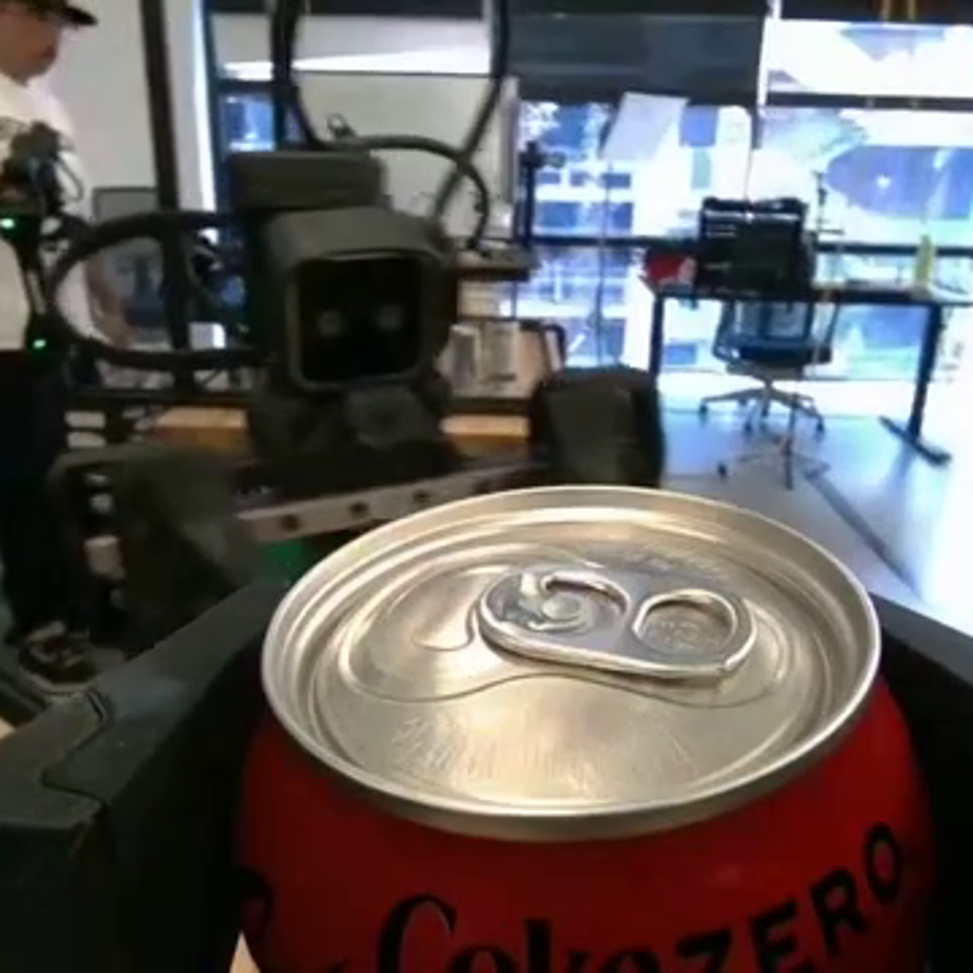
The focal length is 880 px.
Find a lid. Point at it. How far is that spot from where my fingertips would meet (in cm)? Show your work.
Where the fingertips would meet: at (579, 628), depth: about 10.9 cm
Lid: at (574, 658), depth: about 7.6 cm
Forward = object depth - fingertip depth = 7.6 - 10.9 = -3.3 cm
Right of the fingertips: about -0.4 cm
Down from the fingertips: about -0.3 cm
Straight-line distance = sqrt(forward^2 + right^2 + down^2) = sqrt((-3.3)^2 + (-0.4)^2 + (-0.3)^2) = 3.3 cm
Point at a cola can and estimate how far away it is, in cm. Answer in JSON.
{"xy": [582, 779], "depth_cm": 6.6}
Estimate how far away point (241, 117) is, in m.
3.518
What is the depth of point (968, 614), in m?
2.728
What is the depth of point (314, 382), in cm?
27.0
